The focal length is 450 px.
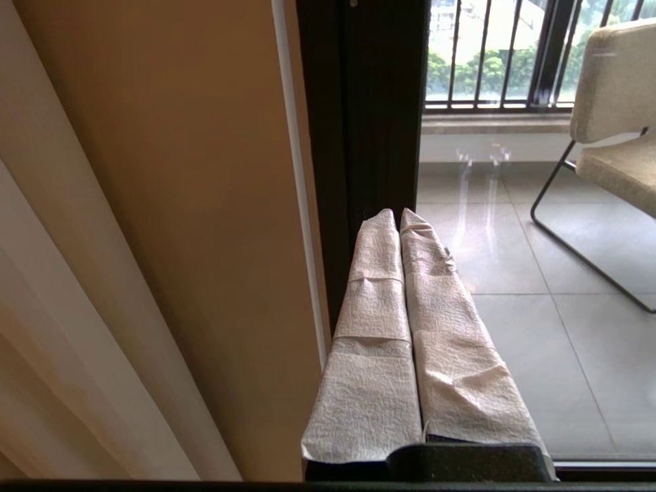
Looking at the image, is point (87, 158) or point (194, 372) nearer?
point (87, 158)

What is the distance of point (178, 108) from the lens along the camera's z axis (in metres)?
0.36

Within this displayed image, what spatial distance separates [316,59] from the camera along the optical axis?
43.2 cm

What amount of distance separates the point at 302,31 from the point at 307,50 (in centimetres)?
1.6

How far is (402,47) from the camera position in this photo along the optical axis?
0.45 metres

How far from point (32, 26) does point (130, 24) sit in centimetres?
6.8

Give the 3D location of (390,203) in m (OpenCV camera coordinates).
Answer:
(0.079, -0.051, 0.558)

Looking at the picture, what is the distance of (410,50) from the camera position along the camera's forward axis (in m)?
0.45

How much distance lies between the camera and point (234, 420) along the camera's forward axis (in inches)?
23.61

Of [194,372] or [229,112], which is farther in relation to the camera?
[194,372]

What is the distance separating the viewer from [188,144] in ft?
1.22

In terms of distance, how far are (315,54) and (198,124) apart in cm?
14.1

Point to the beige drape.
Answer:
[58, 219]

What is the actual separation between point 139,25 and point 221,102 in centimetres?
7.2

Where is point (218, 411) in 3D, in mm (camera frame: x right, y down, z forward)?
(-142, 218, 589)

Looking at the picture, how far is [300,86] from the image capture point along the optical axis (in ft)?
1.45

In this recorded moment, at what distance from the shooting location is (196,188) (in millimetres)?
395
